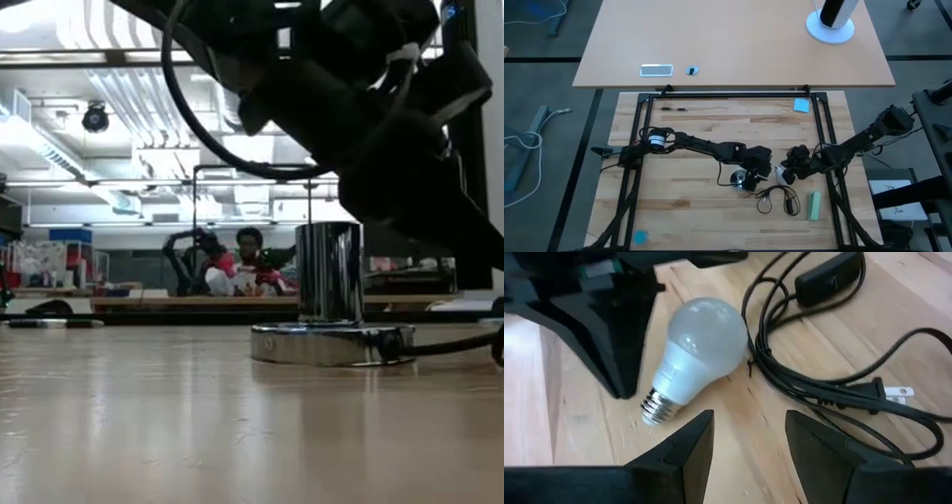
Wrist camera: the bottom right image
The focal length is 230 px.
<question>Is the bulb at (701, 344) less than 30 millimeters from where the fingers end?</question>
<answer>No.</answer>
